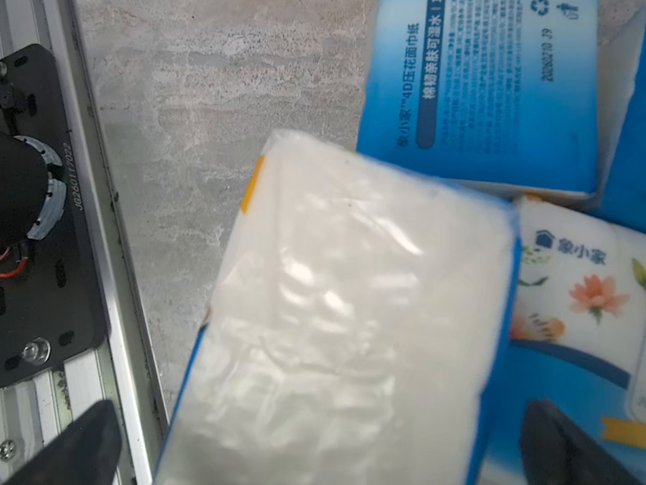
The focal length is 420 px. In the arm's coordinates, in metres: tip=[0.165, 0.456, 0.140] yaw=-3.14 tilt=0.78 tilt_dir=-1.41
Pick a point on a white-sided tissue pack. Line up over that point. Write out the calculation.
White-sided tissue pack: at (328, 433)
Spot straight below the gripper: (332, 425)
Gap right in the picture: about 0.001 m
Gap up in the picture: about 0.000 m
Picture right, in the arm's axes = (cos(yaw), sin(yaw)) = (cos(-3.14), sin(-3.14)) = (-1.000, -0.002)
Picture up, in the arm's axes = (-sin(yaw), cos(yaw)) = (0.002, -1.000)
Move = gap right * picture right + gap up * picture up = 0.001 * (-1.000, -0.002) + 0.000 * (0.002, -1.000) = (-0.001, 0.000) m
Target = tip + move = (0.165, 0.456) + (-0.001, 0.000) = (0.164, 0.456) m
Length of the move = sqrt((-0.001)^2 + 0.000^2) = 0.001 m
Lined up before the move (within 0.02 m)? 0.001 < 0.02, so yes
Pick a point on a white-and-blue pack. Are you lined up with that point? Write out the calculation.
White-and-blue pack: at (479, 92)
Spot straight below the gripper: (332, 425)
Gap right in the picture: about 0.051 m
Gap up in the picture: about 0.104 m
Picture right, in the arm's axes = (cos(yaw), sin(yaw)) = (cos(-3.14), sin(-3.14)) = (-1.000, -0.002)
Picture up, in the arm's axes = (-sin(yaw), cos(yaw)) = (0.002, -1.000)
Move = gap right * picture right + gap up * picture up = 0.051 * (-1.000, -0.002) + 0.104 * (0.002, -1.000) = (-0.051, -0.104) m
Target = tip + move = (0.165, 0.456) + (-0.051, -0.104) = (0.114, 0.352) m
Length of the move = sqrt((-0.051)^2 + (-0.104)^2) = 0.116 m
Lined up (within 0.02 m)? 0.116 >= 0.02, so no
